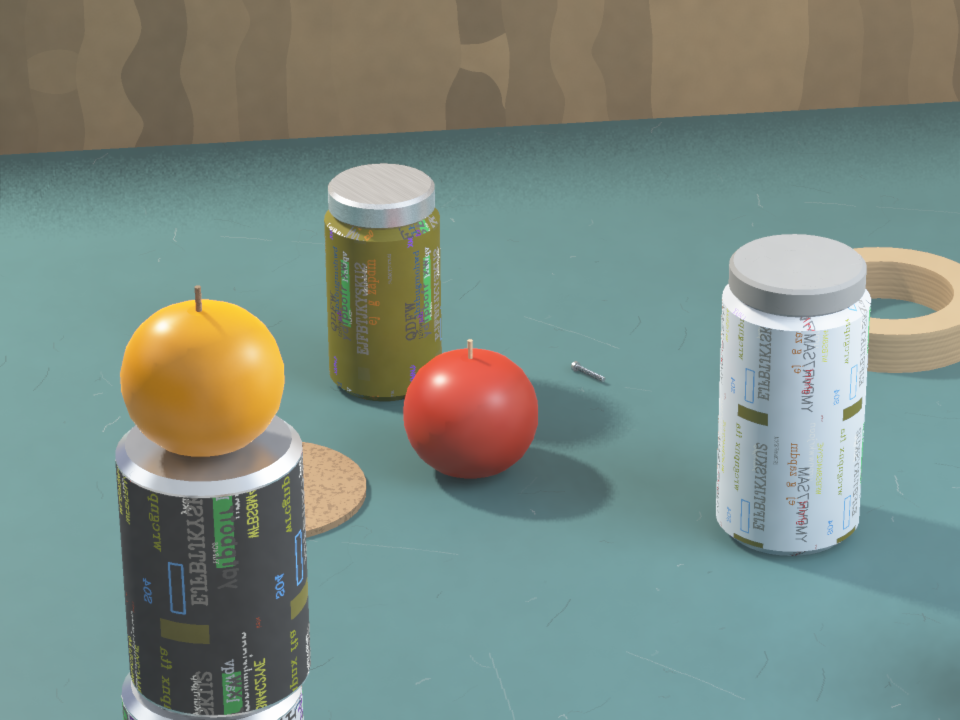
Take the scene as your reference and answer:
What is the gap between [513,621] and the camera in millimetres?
1550

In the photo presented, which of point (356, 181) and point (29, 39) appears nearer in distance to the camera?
point (356, 181)

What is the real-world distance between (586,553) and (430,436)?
10.6cm

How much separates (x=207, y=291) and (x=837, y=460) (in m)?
0.462

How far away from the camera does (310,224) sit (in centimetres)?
196.2

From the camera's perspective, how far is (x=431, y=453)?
5.419ft

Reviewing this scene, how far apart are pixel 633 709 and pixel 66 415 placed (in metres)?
0.419

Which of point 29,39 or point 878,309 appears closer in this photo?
point 878,309

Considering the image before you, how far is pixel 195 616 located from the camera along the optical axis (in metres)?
1.251

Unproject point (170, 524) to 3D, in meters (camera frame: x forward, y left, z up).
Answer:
(1.235, 0.120, -0.064)

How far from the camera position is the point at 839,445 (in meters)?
1.575

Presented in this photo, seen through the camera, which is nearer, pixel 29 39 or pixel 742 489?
pixel 742 489

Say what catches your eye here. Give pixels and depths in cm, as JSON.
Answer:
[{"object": "can", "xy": [215, 574], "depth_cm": 124.2}]

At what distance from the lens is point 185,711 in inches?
50.14

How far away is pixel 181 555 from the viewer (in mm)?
1240

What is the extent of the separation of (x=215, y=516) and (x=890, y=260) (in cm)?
72.1

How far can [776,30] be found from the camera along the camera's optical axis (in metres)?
2.089

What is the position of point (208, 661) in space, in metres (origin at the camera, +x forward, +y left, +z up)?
(1.261, 0.108, -0.120)
